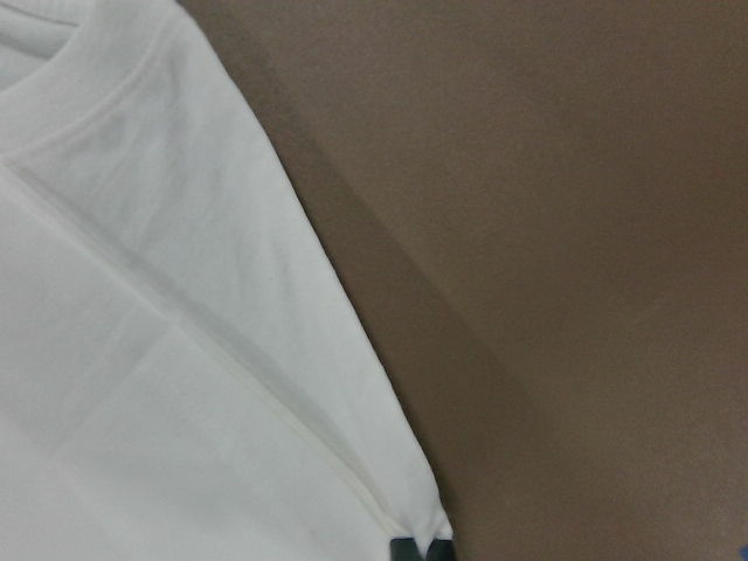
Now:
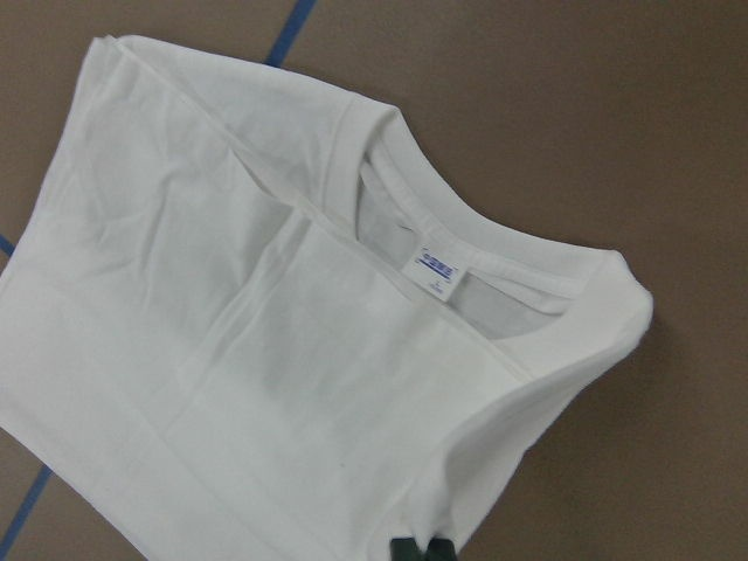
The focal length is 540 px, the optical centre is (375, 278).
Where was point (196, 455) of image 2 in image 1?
out of view
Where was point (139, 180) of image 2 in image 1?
out of view
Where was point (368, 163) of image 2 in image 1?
out of view
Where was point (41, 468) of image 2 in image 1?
out of view
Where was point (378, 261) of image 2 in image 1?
out of view
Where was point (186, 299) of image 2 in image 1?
out of view
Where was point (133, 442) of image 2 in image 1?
out of view
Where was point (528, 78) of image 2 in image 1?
out of view
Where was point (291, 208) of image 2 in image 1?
out of view
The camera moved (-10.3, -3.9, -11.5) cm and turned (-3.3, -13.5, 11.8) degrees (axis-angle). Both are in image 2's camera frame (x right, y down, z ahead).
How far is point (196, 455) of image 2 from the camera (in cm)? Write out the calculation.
In image 1: out of view, so can't triangulate
Depth ~ 38.1 cm
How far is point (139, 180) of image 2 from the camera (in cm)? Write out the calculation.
In image 1: out of view, so can't triangulate
Depth ~ 35.8 cm
